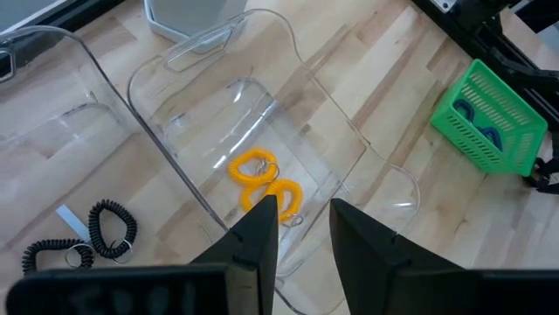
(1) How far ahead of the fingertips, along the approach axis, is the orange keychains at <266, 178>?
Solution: 21.5 cm
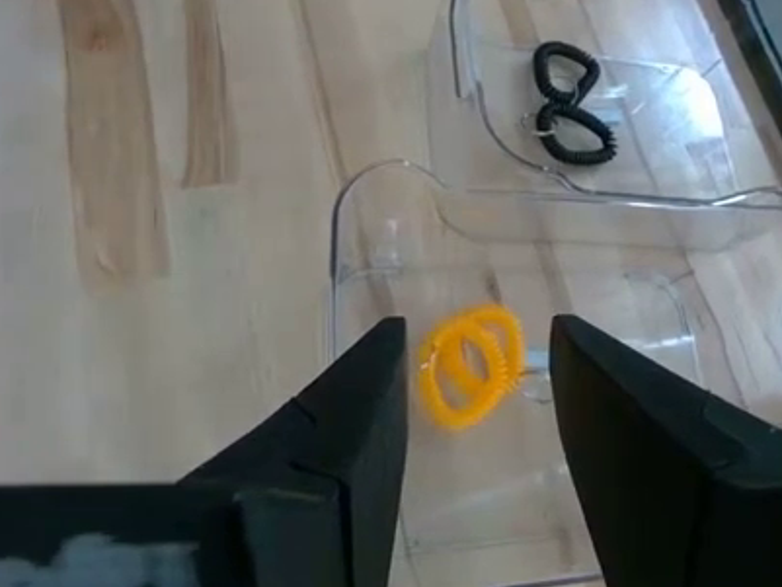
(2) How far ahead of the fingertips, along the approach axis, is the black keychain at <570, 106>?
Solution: 33.4 cm
